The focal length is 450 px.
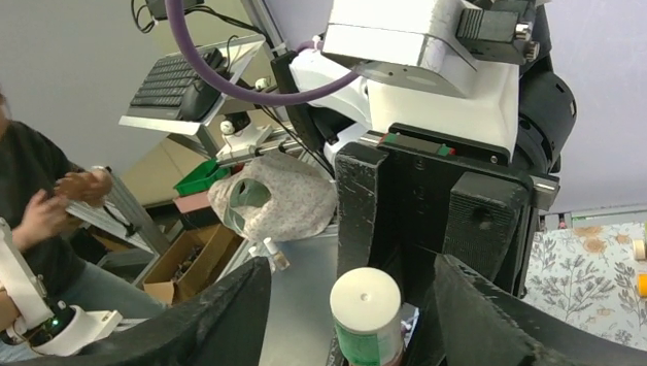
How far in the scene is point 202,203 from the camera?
241.8 cm

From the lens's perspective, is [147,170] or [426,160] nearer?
[426,160]

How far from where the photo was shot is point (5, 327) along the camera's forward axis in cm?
83.8

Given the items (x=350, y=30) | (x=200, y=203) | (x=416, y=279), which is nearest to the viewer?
(x=350, y=30)

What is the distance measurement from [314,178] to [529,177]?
0.787m

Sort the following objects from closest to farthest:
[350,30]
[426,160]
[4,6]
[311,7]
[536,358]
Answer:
[536,358] → [350,30] → [426,160] → [311,7] → [4,6]

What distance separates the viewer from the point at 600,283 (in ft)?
1.813

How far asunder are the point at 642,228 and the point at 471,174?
0.602 m

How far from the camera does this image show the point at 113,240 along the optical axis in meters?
2.727

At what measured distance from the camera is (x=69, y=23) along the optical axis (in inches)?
81.22

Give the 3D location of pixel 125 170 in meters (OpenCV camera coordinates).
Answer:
(-0.978, -0.058, 2.278)

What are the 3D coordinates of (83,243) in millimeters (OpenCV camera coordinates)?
(-1371, 353, 2629)

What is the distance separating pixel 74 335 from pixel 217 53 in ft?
1.966

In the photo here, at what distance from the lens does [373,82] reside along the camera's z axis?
0.586ft

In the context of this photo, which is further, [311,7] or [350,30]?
[311,7]

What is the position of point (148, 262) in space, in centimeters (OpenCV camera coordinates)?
(-92.7, 42.6, 241.7)

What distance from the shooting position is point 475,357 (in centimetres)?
9.2

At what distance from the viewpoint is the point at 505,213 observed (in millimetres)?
138

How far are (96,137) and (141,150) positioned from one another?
0.790 feet

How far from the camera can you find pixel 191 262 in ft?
7.626

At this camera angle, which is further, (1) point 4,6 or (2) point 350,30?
(1) point 4,6

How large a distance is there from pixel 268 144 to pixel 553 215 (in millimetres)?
908
